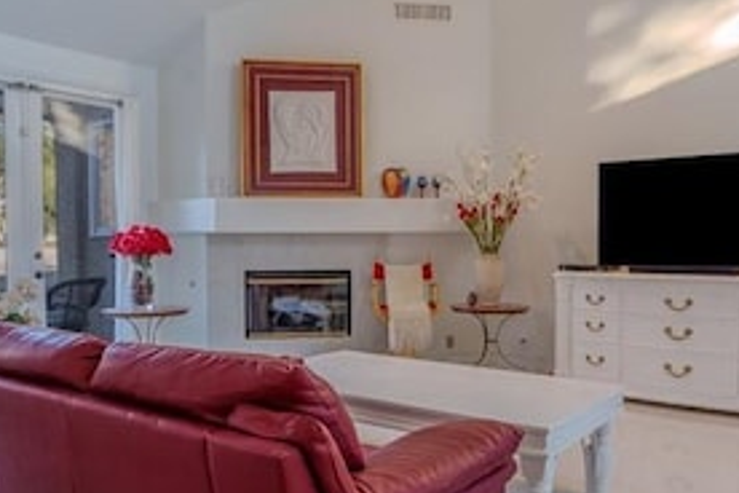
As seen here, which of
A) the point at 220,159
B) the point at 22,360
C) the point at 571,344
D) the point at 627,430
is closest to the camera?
the point at 22,360

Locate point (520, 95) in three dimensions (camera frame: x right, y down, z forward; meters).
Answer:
(1.27, -1.25, 5.78)

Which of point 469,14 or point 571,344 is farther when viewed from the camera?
point 469,14

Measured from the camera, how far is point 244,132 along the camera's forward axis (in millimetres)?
5693

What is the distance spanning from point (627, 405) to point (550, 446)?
2.46 meters

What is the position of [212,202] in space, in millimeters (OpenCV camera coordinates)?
(-1186, -340, 5571)

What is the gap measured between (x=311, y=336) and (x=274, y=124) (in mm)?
1765

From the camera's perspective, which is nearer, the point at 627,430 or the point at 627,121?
the point at 627,430

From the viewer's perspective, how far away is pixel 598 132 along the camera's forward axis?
5.33 meters

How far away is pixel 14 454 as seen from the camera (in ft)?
7.03

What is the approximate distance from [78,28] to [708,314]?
4788mm

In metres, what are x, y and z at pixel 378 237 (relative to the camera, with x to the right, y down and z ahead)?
(0.10, -0.08, 5.92)

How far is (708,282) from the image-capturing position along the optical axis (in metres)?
4.17

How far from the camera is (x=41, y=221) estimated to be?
5.37m

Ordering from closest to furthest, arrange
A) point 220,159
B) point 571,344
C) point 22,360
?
point 22,360 → point 571,344 → point 220,159

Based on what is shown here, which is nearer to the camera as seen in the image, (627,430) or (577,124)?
(627,430)

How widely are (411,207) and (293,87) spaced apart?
1.35 m

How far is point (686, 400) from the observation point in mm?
4261

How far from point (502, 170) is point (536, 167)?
13.2 inches

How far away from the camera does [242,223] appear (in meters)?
5.61

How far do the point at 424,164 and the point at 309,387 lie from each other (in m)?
4.52

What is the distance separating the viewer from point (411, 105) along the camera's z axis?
594 centimetres

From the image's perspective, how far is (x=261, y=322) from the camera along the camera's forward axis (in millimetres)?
5948
